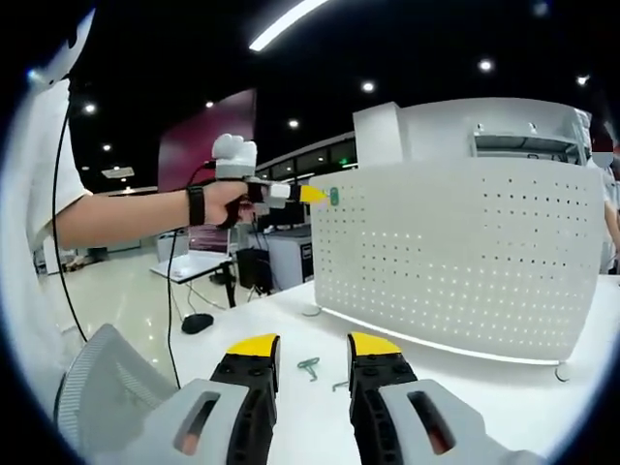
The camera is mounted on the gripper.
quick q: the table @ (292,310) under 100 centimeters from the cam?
Yep
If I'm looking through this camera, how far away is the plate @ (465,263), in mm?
~286 millimeters
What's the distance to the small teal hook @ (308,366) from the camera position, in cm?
~33.2 centimeters
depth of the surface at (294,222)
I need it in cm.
~324.3 centimeters
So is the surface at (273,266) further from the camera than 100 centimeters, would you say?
Yep
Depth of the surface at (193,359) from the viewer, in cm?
~32.3 centimeters
